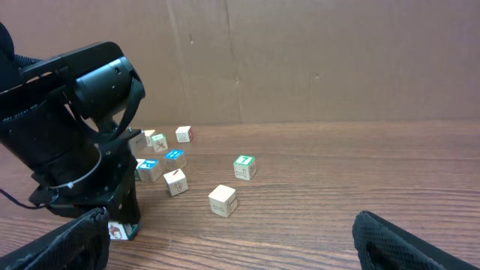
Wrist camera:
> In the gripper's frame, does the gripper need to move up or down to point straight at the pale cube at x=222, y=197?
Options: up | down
down
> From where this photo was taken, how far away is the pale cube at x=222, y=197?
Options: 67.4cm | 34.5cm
34.5cm
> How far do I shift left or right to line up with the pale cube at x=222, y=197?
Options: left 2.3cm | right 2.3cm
left 2.3cm
